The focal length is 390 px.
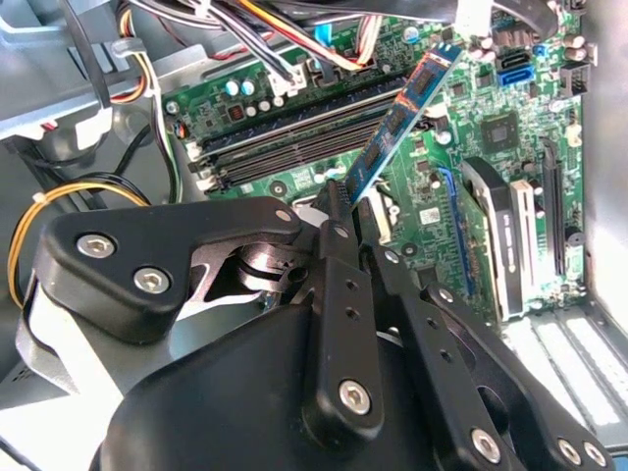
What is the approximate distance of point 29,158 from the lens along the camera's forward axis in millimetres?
265

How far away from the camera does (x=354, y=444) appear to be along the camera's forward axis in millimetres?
63

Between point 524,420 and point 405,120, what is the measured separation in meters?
0.105

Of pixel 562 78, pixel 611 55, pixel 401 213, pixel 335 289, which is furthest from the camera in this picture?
pixel 401 213

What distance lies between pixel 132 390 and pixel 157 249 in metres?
0.031

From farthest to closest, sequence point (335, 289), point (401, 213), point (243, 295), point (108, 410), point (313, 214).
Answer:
point (401, 213) > point (313, 214) > point (243, 295) > point (335, 289) > point (108, 410)

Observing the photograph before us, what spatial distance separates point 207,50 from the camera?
0.237 m

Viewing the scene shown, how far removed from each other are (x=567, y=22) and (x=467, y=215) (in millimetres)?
116

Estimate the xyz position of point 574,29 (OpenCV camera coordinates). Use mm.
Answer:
(142, -110, 209)

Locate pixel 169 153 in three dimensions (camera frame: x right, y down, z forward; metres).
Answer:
(-0.095, -0.052, 0.256)

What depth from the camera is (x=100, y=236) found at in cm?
7.8

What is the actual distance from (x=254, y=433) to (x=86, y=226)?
0.052m

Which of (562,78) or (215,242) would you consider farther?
(562,78)

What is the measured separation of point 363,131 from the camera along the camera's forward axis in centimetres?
24.1

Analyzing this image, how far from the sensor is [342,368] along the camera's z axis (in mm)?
72

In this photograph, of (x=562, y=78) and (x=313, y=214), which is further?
(x=562, y=78)

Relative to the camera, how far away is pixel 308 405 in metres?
0.067

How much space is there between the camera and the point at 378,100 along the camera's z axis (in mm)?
223

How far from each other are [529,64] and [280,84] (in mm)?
140

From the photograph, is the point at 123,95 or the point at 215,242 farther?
the point at 123,95

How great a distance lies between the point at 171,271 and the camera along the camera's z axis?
3.12 inches

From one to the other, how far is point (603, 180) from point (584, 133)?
0.102ft

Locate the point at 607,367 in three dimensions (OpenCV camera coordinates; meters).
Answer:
(0.196, 0.090, 0.255)
